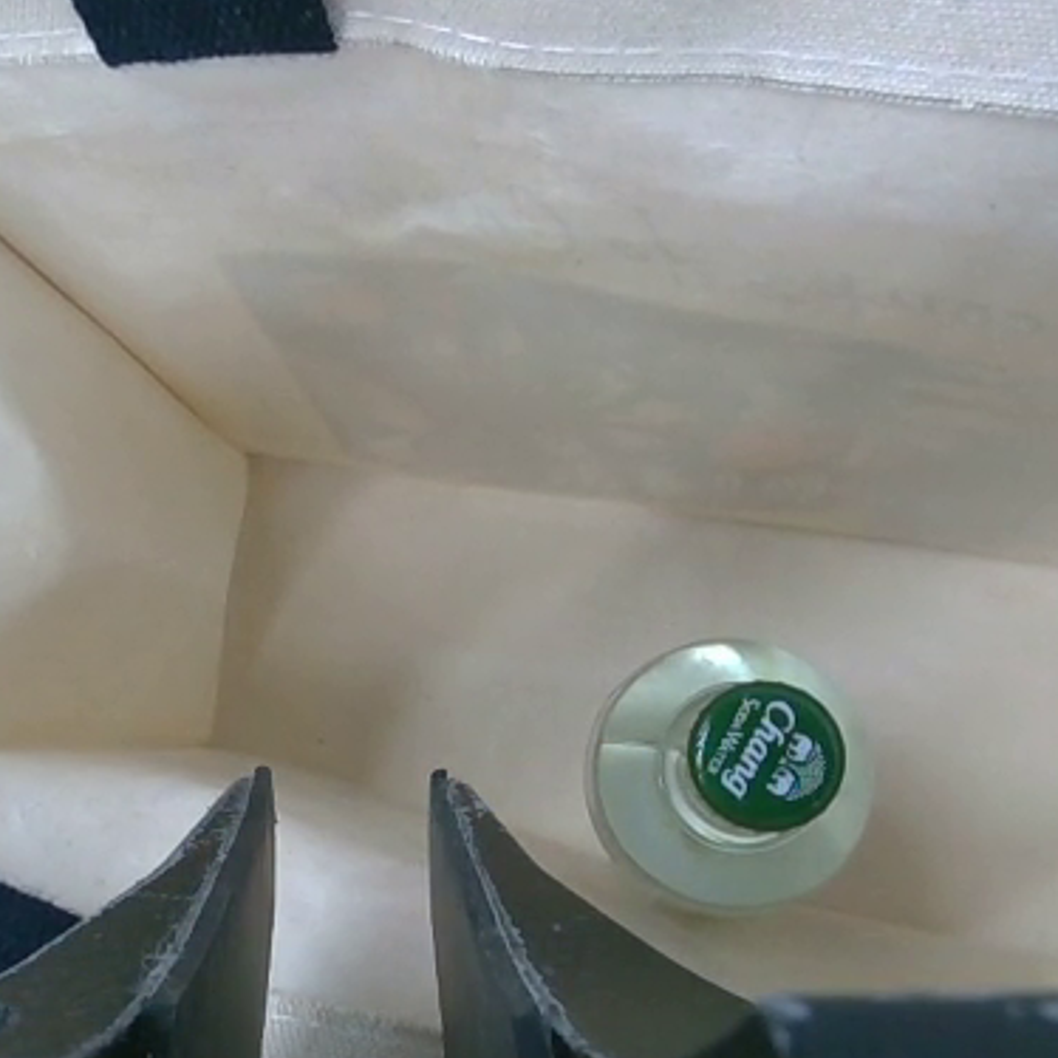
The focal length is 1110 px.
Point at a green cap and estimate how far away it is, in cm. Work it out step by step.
Location: (762, 751)
Edges: (688, 756), (844, 756)
Apparent span = 844 − 688 = 156 px
Real span ≈ 2.7 cm
Depth = focal length × real span ÷ apparent span = 1110 × 2.7 ÷ 156 = 19.2 cm
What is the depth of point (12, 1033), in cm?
7.0
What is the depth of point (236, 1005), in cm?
10.1
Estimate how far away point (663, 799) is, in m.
0.232
